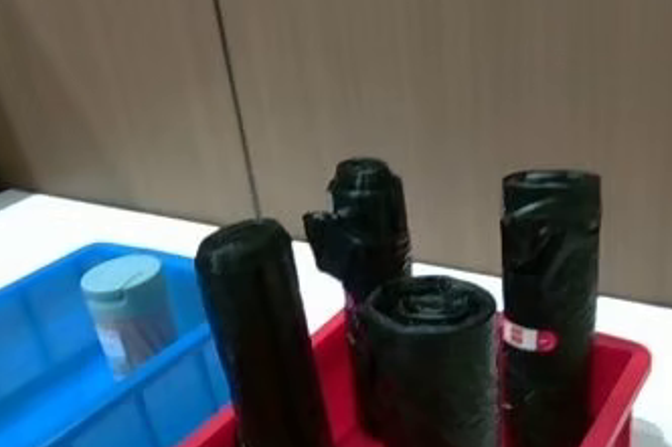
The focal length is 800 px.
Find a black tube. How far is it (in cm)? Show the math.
Pixel: (245, 270)
Edges: (232, 395), (317, 377)
Span in the image = √((317 − 232)² + (395 − 377)²) = 87 px
Physical span ≈ 3.8 cm
Depth = focal length × physical span ÷ span in the image = 800 × 3.8 ÷ 87 = 34.9 cm
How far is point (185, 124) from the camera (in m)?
0.72
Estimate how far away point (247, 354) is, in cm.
33.7
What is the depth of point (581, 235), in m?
0.36
